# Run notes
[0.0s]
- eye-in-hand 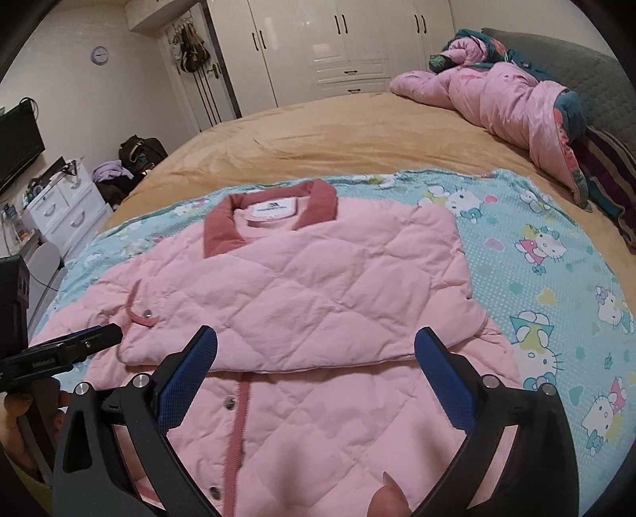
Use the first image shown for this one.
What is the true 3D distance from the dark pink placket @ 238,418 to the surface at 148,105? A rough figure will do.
123 inches

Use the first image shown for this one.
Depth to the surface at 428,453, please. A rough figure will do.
5 inches

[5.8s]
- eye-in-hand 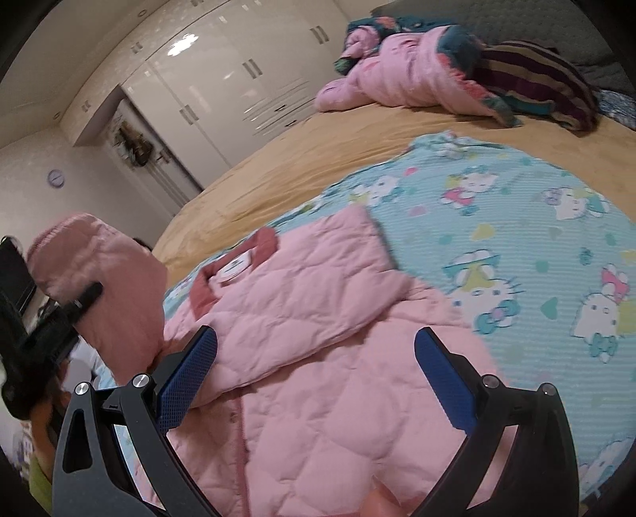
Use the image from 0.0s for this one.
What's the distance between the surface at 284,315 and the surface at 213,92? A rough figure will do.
122 inches

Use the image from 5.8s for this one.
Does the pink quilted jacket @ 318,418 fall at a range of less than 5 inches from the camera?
No

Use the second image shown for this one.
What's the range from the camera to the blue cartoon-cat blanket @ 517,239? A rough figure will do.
9 inches

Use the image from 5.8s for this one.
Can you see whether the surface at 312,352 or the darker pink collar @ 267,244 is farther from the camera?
The darker pink collar @ 267,244

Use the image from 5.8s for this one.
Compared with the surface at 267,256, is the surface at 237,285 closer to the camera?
Yes

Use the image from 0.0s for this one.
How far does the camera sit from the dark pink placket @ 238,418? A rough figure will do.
7 inches

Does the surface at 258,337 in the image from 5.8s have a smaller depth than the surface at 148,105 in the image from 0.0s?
Yes

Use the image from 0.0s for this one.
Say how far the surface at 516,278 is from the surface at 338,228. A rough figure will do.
10 inches

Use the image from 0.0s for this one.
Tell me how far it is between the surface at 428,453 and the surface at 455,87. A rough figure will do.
47 inches

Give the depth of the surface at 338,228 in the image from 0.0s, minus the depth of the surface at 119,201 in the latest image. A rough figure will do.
-78 inches

